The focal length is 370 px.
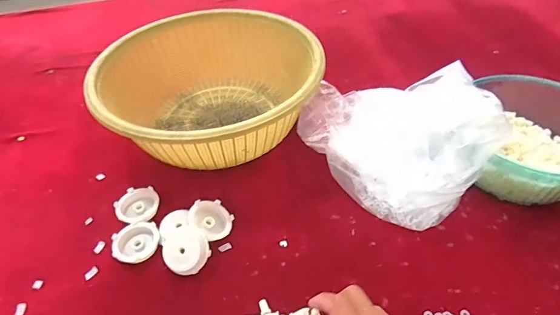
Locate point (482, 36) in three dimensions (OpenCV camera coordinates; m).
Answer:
(0.432, -0.259, 0.785)

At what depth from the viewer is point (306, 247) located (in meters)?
0.48

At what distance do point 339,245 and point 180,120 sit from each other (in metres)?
0.36

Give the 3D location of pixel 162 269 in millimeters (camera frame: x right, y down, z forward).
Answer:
(-148, 141, 464)

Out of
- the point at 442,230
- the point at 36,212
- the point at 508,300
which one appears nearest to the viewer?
the point at 508,300

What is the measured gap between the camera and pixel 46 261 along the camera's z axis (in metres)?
0.48

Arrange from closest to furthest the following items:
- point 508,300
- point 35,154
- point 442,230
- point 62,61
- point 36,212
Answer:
point 508,300 < point 442,230 < point 36,212 < point 35,154 < point 62,61

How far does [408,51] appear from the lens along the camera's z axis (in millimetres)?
827

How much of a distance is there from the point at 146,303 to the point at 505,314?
40.9 cm

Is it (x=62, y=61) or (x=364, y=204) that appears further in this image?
(x=62, y=61)

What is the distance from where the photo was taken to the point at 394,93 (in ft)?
1.94

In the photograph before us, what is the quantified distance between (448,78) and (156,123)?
18.91 inches

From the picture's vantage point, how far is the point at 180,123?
2.140 ft

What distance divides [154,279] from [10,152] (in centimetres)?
39.1

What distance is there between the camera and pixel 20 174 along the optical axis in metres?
0.60

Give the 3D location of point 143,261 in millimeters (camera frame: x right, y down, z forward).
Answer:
(-175, 133, 472)

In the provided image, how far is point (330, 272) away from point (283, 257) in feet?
0.20

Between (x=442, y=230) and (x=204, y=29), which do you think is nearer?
(x=442, y=230)

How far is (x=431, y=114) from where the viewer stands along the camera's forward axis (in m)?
0.51

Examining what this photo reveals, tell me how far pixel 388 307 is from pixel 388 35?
640 millimetres

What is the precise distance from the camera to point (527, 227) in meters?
0.48

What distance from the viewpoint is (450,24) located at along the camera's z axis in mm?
841

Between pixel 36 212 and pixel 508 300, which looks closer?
pixel 508 300
